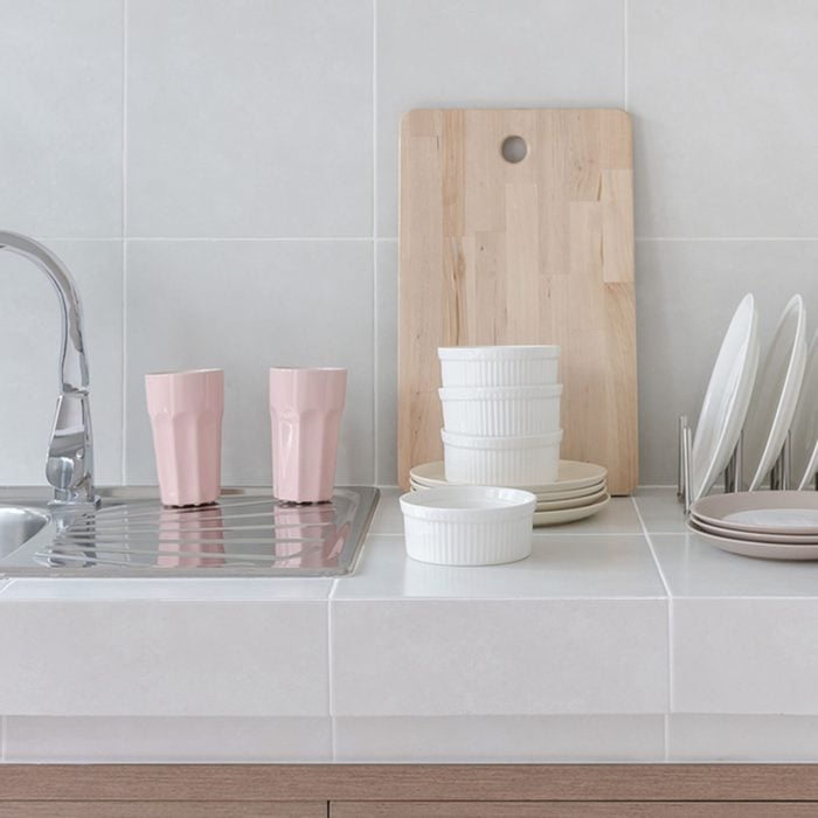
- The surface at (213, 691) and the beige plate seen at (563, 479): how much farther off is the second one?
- 0.30 m
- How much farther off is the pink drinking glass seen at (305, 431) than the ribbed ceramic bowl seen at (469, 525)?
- 0.24 m
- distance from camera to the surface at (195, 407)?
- 1.74 m
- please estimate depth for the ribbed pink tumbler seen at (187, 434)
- 1.75 m
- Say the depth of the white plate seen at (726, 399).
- 1.71 m
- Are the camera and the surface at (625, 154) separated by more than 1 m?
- yes
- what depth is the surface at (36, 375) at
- 1.89 m
